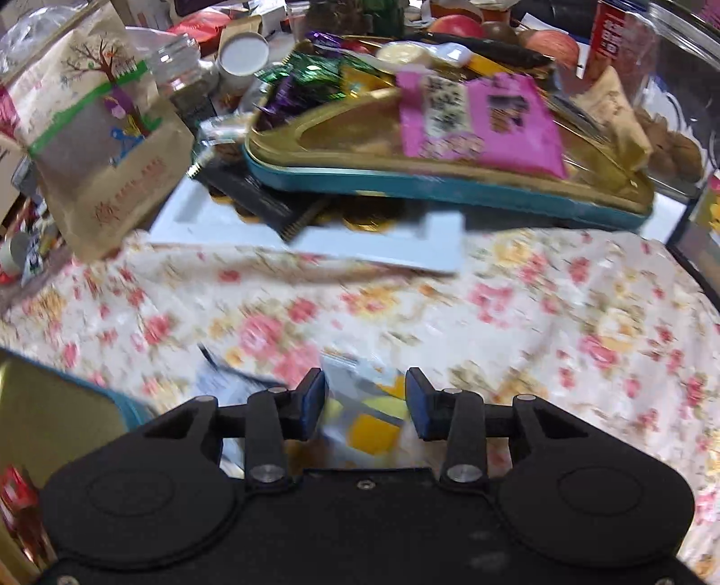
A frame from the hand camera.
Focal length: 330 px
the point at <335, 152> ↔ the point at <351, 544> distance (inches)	7
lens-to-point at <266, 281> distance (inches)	8
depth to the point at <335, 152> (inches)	7
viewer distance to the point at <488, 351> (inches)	7
